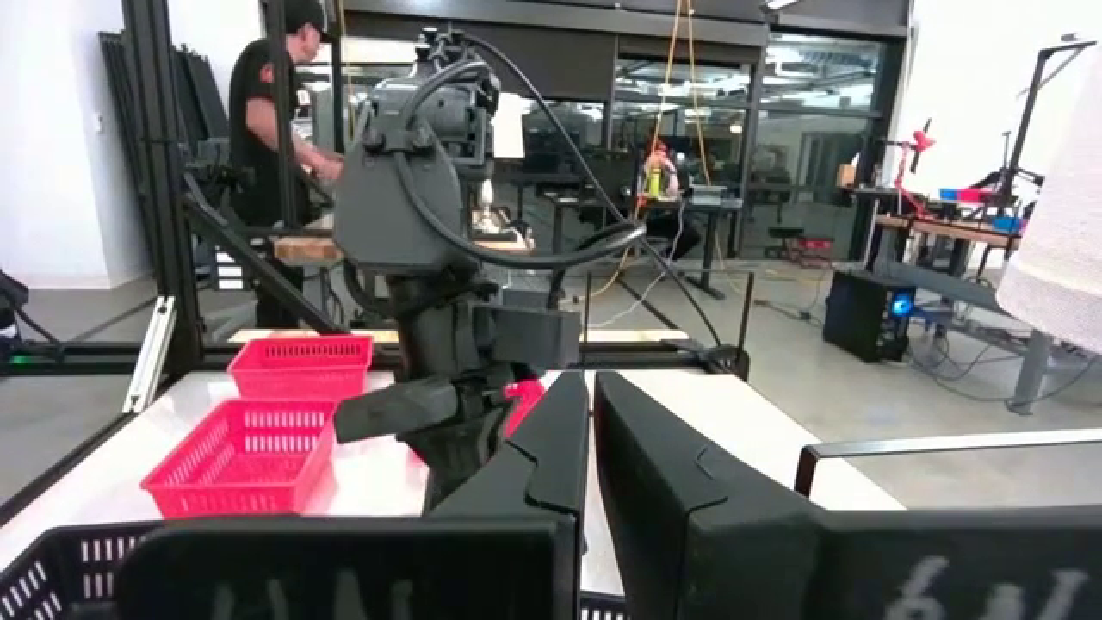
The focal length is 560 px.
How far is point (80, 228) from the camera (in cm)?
346.0
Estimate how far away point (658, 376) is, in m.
0.750
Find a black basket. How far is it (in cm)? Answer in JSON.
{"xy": [59, 579], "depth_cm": 35.0}
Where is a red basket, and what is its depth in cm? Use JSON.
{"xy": [281, 379], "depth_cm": 61.3}
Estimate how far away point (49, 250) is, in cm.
346.3
